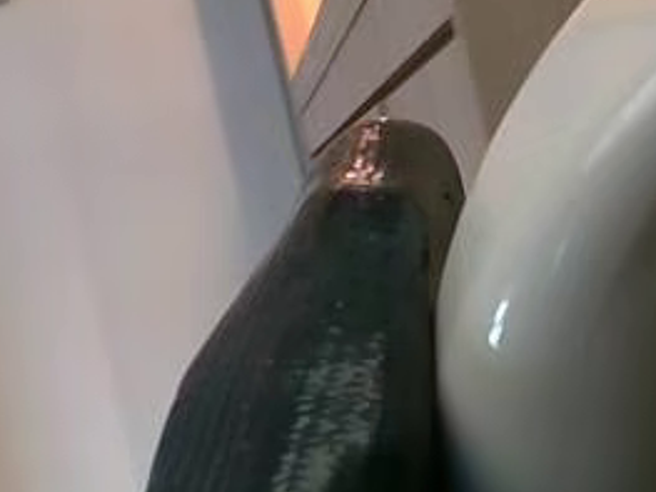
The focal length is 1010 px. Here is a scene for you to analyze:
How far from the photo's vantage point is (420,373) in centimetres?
6.3

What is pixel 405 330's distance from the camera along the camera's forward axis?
0.213ft

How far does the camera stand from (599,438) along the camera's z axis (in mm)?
58

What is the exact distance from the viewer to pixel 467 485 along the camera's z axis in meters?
0.062

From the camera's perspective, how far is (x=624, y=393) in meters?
0.058
